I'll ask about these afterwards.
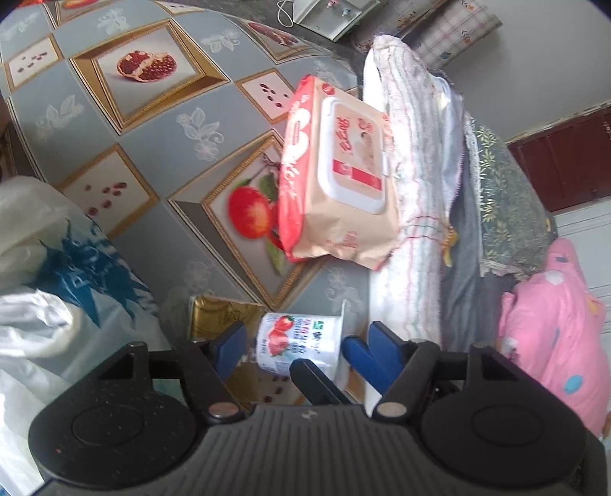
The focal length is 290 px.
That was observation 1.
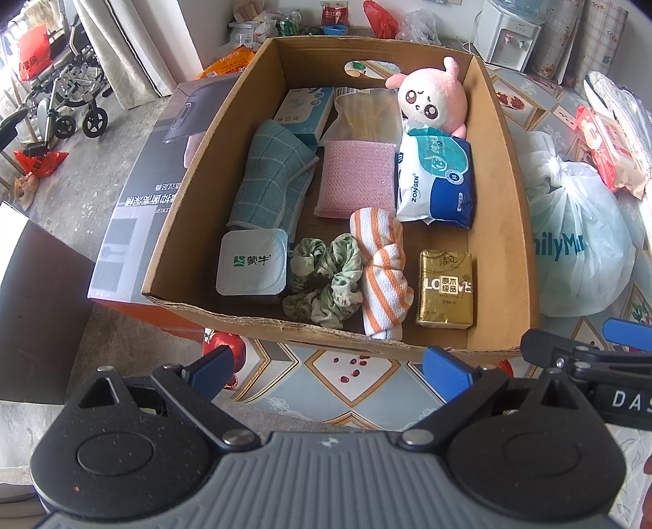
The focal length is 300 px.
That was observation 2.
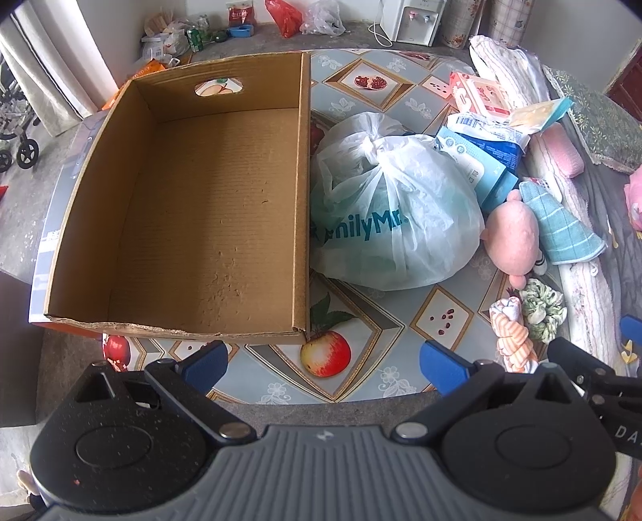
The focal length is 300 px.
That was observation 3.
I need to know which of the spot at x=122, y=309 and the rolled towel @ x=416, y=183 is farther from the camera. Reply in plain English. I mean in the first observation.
Of the spot at x=122, y=309 and the rolled towel @ x=416, y=183, the more distant from the viewpoint is the rolled towel @ x=416, y=183.
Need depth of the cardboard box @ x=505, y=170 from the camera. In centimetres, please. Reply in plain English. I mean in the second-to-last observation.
Along the camera's viewing axis, the cardboard box @ x=505, y=170 is 22.9 cm out.
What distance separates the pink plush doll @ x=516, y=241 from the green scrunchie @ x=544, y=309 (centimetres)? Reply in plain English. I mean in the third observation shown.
The direct distance between the pink plush doll @ x=516, y=241 and the green scrunchie @ x=544, y=309 works out to 10.3 cm.
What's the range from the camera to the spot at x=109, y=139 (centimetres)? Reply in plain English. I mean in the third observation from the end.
The estimated depth of the spot at x=109, y=139 from the camera is 17.8 cm.
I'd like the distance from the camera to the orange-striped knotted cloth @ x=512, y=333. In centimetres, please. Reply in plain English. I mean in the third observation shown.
By my estimate, the orange-striped knotted cloth @ x=512, y=333 is 30.2 cm from the camera.
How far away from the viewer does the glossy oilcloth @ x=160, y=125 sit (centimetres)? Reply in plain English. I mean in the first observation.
The glossy oilcloth @ x=160, y=125 sits 20.5 cm from the camera.
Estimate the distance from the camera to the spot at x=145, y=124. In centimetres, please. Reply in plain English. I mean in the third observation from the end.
The spot at x=145, y=124 sits 19.7 cm from the camera.
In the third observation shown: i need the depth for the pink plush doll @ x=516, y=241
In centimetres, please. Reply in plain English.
The depth of the pink plush doll @ x=516, y=241 is 31.6 cm.
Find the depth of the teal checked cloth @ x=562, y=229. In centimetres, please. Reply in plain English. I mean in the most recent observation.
The z-distance from the camera to the teal checked cloth @ x=562, y=229 is 32.0 cm.
